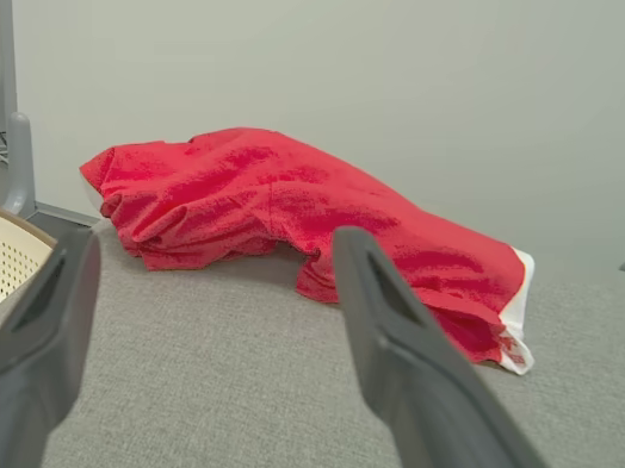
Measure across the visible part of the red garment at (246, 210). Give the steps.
True size ~ 31.7 cm
Edge pixels: (83, 164), (525, 289)
Size in pixels = sqrt((525 - 83)**2 + (289 - 164)**2) = 459 px
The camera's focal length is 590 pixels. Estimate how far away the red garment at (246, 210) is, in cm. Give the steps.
Depth = focal length * true size / size in pixels = 590 * 31.7 / 459 = 40.7 cm
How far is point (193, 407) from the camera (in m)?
0.297
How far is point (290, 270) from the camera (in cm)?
41.7
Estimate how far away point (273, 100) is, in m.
0.852
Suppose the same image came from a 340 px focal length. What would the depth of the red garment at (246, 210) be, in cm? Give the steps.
Depth = focal length * true size / size in pixels = 340 * 31.7 / 459 = 23.5 cm
